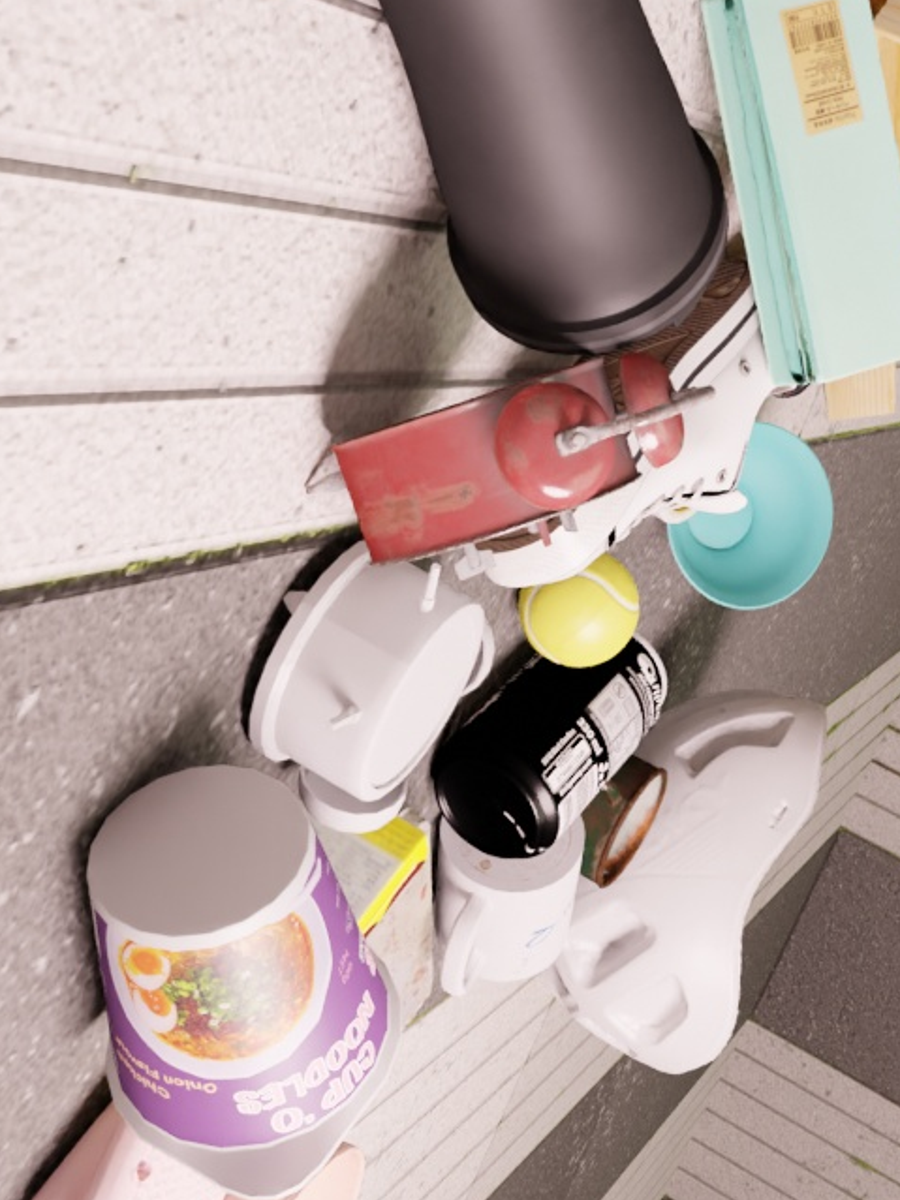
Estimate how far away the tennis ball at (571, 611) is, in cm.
93.2
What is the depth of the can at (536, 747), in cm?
97.6
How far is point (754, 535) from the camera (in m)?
1.112
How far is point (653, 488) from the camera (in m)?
0.784
